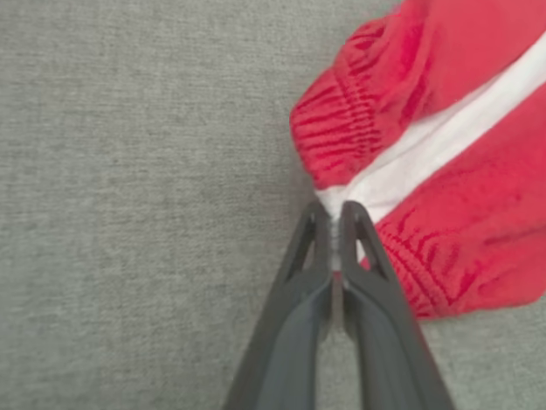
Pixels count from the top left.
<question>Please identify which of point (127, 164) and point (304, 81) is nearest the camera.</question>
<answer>point (127, 164)</answer>
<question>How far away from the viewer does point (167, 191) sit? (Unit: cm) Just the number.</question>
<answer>13.8</answer>
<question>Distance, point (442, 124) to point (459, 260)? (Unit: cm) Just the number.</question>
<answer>4.5</answer>
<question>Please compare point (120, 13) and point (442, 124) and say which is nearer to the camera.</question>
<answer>point (442, 124)</answer>
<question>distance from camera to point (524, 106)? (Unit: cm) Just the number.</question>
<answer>14.1</answer>
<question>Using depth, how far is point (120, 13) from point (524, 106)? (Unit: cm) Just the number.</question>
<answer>15.4</answer>
